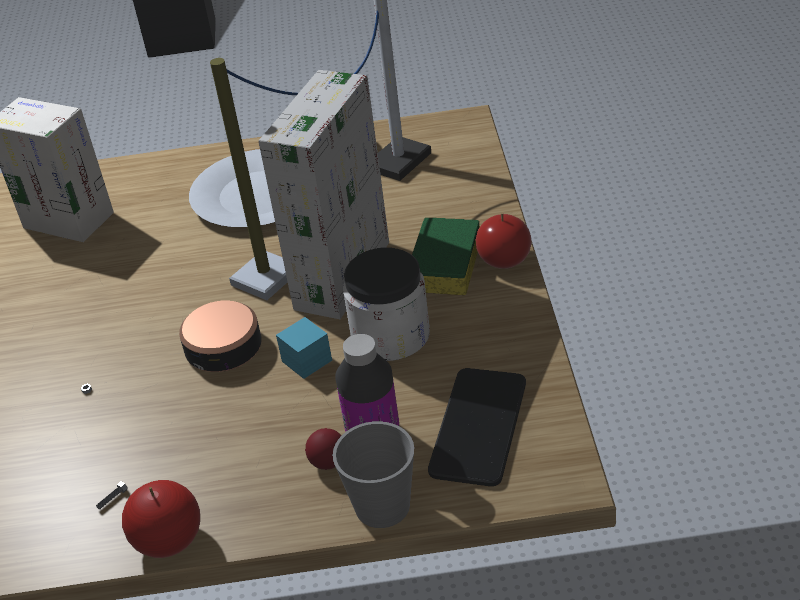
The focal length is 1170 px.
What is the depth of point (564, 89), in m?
3.00
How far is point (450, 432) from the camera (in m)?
1.15
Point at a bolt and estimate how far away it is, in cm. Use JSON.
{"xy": [113, 494], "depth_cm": 113.2}
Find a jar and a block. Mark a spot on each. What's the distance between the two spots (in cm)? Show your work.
Jar: at (387, 301), depth ~ 118.9 cm
Block: at (304, 347), depth ~ 121.7 cm
Gap in the image plane ~ 9.9 cm
Depth gap = 121.7 - 118.9 = 2.8 cm
Total distance = sqrt(gap in the image plane**2 + depth gap**2) = sqrt(9.9**2 + 2.8**2) = 10.3 cm
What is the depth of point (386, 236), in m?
1.39
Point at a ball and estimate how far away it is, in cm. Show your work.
Position in the image: (322, 448)
Opposite edges: (317, 467), (326, 428)
Span in the image = sqrt((326 - 317)**2 + (467 - 428)**2) = 40 px
Real span ~ 3.8 cm
Distance = focal length * real span / span in the image = 1170 * 3.8 / 40 = 111.2 cm
